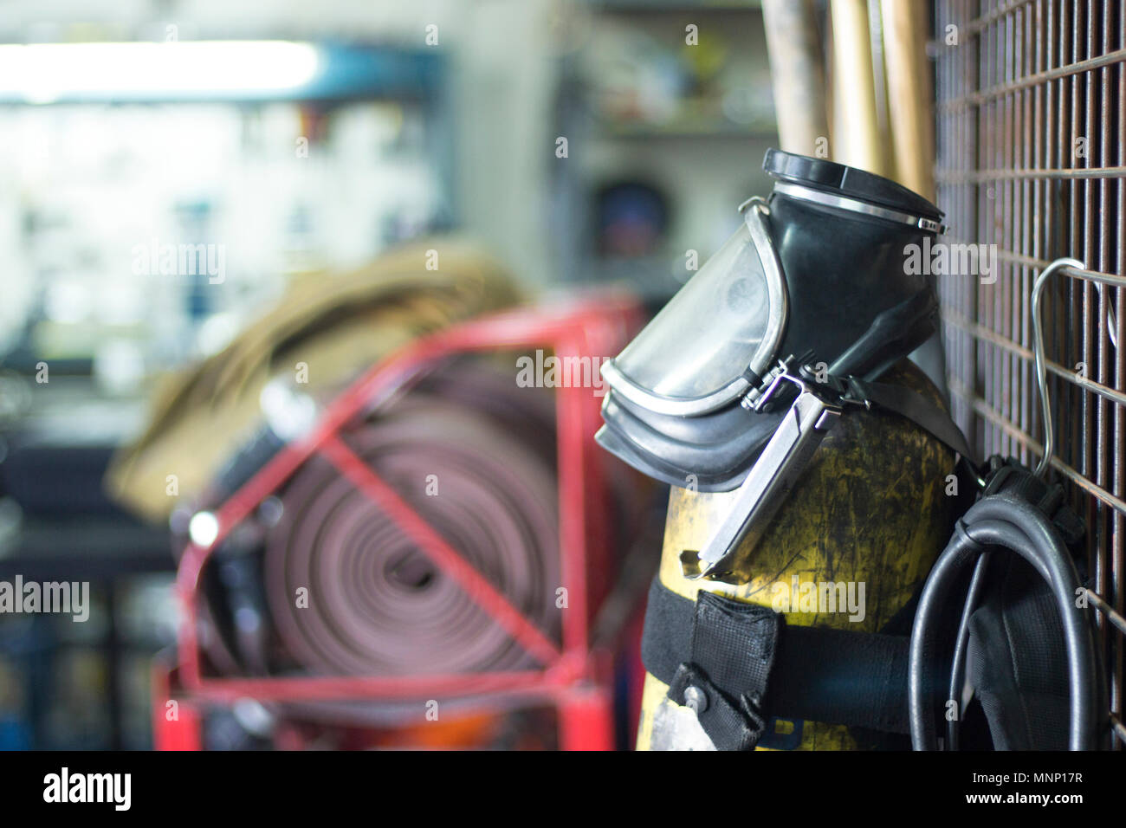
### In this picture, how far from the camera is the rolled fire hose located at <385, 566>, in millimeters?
1681 mm.

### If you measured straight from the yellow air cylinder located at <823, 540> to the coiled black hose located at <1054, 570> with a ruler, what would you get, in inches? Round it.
6 in.

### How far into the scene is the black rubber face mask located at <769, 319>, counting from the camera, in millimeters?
920 mm.

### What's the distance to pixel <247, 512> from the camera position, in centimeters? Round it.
165 cm.

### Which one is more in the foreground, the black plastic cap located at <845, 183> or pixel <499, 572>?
The black plastic cap located at <845, 183>.

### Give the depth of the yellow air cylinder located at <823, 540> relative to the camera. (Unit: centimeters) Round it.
94 cm.

